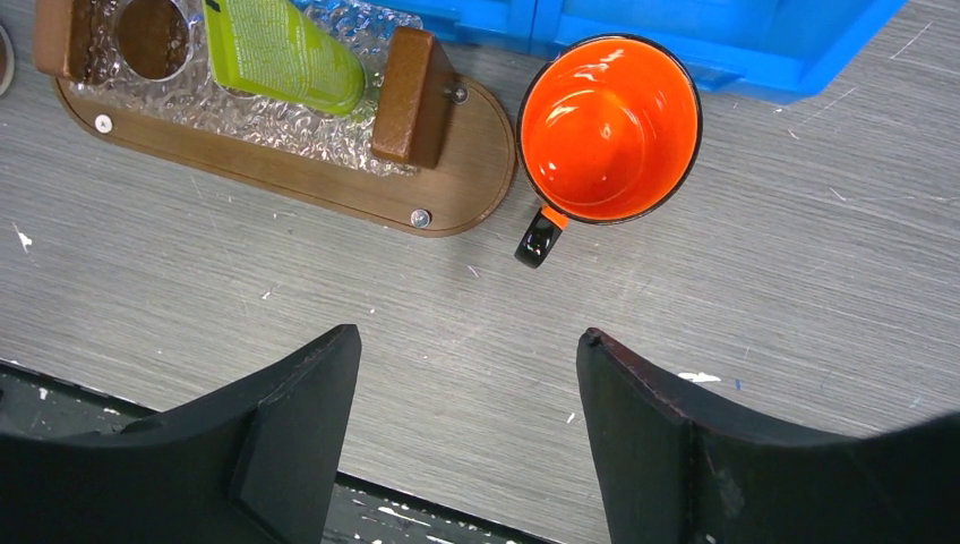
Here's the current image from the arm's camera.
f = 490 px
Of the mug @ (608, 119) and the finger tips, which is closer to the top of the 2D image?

The mug @ (608, 119).

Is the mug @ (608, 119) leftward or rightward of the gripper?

Right.

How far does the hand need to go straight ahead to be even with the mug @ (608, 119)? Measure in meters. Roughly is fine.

Approximately 0.19 m.

